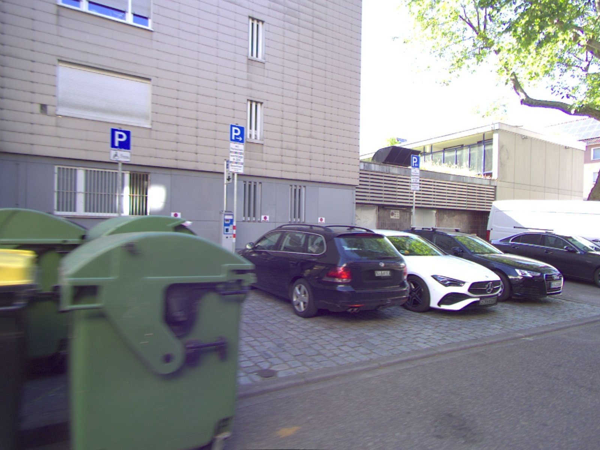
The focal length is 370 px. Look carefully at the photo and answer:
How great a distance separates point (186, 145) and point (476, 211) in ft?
55.2

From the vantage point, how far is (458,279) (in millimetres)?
6520

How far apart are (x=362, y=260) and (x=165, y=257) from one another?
13.7 ft

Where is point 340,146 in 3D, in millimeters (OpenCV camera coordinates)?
(1611, -3030, 14941)

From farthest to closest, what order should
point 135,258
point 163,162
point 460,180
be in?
point 460,180
point 163,162
point 135,258

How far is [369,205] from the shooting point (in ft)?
56.6

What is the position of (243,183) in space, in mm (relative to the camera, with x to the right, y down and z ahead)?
(-1964, -1382, 12856)

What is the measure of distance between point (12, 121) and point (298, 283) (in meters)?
8.71

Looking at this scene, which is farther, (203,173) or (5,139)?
(203,173)

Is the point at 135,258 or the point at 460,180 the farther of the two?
the point at 460,180

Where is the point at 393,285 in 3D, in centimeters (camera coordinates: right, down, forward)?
(145, 90, 580)

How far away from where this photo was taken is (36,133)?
954 cm

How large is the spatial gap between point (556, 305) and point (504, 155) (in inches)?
612

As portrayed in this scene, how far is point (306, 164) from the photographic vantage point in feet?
46.4

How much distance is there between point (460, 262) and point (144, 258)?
6.48 meters

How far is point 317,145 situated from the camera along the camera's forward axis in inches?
562

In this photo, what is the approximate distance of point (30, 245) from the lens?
2.98 metres

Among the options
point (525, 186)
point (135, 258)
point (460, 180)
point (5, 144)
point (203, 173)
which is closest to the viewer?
point (135, 258)

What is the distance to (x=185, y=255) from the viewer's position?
6.73 ft

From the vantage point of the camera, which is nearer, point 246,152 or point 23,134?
point 23,134

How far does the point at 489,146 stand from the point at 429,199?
25.1 feet

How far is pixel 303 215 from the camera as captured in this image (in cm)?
1418

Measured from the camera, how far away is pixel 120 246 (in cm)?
185
